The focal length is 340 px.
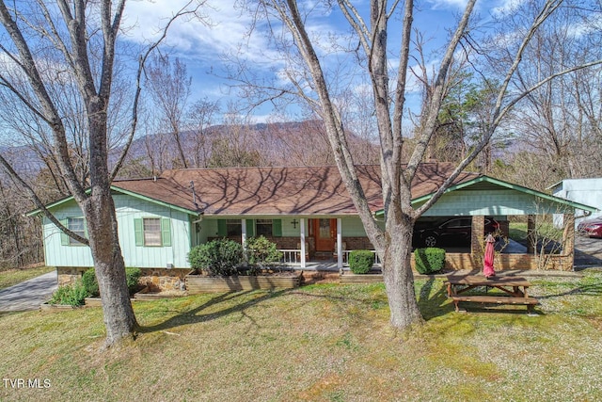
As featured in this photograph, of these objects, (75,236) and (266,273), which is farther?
(266,273)

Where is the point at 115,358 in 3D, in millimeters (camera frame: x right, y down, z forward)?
(-3932, 3325, 7211)

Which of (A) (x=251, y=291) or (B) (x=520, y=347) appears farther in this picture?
(A) (x=251, y=291)

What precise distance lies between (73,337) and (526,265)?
44.8ft

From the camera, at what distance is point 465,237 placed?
13898 mm

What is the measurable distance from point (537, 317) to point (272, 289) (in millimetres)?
7207

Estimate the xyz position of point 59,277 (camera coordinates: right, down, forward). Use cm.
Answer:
(-958, 303, 1353)

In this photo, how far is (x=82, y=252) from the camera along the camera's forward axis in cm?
1304

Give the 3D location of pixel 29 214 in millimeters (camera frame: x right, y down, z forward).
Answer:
(-9671, 469, 12141)

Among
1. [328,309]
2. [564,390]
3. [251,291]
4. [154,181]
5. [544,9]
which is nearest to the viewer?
[564,390]

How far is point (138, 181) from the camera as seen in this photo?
14.4 metres

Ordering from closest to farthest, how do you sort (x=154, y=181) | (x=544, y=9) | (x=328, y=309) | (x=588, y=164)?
(x=544, y=9), (x=328, y=309), (x=154, y=181), (x=588, y=164)

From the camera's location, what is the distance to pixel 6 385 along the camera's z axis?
679 centimetres

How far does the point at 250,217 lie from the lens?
12.8 meters

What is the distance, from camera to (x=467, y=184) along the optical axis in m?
10.7

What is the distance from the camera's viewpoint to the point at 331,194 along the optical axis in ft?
45.3

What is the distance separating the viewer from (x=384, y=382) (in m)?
5.67

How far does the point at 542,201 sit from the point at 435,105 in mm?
6592

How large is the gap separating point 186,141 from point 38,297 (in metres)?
17.9

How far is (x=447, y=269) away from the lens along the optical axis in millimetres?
11719

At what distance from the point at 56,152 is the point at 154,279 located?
23.4 feet

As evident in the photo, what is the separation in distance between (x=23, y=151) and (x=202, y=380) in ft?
62.4
